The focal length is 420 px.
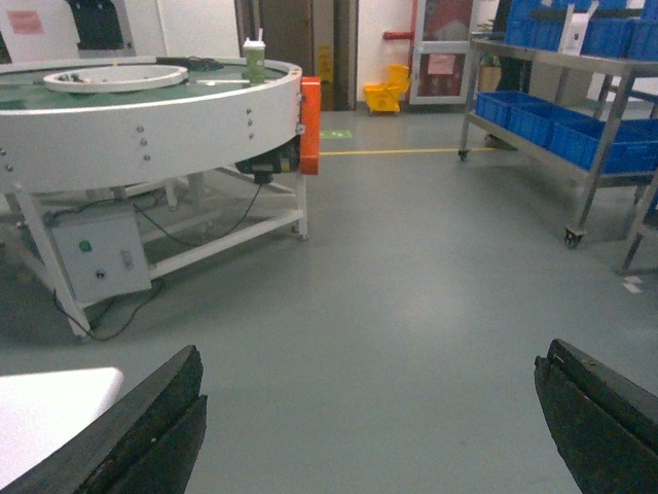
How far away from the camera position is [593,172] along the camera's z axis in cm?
200.5

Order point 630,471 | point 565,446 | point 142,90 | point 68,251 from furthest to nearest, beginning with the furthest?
point 142,90, point 68,251, point 565,446, point 630,471

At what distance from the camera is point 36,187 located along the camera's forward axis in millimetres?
1251

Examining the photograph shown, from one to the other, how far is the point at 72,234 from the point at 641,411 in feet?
5.272

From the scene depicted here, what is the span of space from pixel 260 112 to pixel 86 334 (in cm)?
107.6

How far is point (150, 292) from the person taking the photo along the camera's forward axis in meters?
1.856

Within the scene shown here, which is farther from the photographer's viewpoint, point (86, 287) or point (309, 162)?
point (309, 162)

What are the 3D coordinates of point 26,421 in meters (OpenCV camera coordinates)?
(-0.287, 0.151, 0.382)

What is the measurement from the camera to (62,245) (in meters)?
1.376

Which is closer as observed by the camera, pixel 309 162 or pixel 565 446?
pixel 565 446

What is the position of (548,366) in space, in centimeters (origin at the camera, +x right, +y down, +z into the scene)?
(5.0, 2.6, 9.9)

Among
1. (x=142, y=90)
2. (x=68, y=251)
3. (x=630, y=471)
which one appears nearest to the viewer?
(x=630, y=471)

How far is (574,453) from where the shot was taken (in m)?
0.091

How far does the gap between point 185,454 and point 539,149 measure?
2.699m

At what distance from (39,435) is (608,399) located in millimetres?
450

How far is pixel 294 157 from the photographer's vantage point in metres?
1.891

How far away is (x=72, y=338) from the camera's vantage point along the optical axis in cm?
160.6

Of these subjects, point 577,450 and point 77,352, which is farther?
point 77,352

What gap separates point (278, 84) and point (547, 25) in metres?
1.844

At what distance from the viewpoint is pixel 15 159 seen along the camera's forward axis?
3.953ft

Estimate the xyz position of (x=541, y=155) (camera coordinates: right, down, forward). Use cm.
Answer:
(117.0, -58.8, 240.1)

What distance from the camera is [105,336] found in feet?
5.286

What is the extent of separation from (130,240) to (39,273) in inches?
20.11
